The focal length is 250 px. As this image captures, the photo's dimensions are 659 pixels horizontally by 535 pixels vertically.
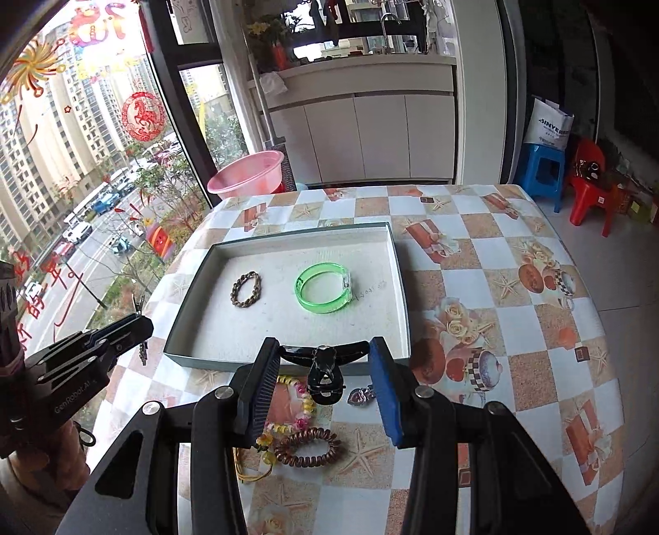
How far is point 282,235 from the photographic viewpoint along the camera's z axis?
382 millimetres

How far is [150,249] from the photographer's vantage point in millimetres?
877

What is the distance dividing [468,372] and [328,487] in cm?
17.9

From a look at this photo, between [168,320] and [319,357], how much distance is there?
33.7cm

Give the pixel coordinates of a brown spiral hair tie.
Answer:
(308, 449)

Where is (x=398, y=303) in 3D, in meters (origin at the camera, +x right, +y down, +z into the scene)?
(0.089, 0.027, 0.288)

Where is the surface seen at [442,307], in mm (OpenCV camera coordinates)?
(144, 32, 279)

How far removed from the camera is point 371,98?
1.108m

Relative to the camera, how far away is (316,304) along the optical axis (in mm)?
297

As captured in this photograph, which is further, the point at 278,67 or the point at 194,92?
the point at 278,67

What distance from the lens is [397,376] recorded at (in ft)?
0.269

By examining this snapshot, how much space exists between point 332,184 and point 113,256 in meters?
1.354

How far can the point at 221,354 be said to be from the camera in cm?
29.2

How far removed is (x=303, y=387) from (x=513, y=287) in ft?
0.962

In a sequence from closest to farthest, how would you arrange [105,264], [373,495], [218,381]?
[373,495] → [218,381] → [105,264]

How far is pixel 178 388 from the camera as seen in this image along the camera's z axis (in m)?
0.268

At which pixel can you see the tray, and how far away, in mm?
[184, 329], 312 mm

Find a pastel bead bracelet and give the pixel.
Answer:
(304, 406)

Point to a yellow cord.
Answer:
[247, 468]

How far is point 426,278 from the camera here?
313mm
